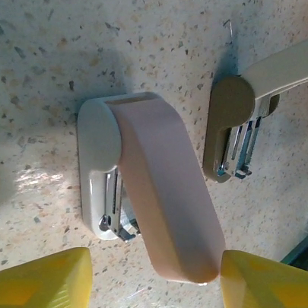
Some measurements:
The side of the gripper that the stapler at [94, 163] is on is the left.
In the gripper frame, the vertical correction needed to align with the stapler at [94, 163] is 0.02m up.
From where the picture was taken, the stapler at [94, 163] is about 0.11m away.
